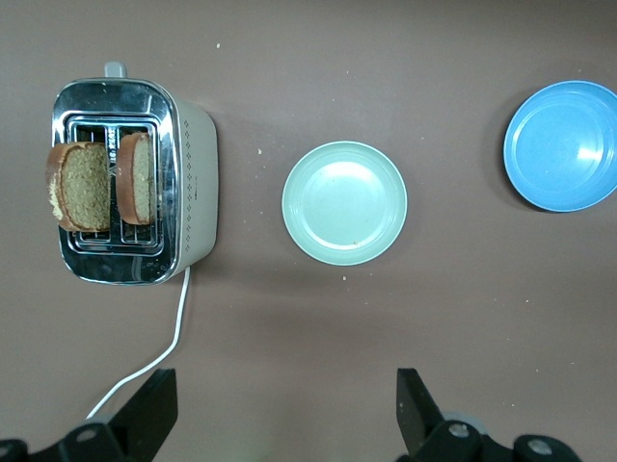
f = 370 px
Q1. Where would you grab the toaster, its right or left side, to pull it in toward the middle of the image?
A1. right

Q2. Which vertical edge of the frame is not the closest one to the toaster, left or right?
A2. right

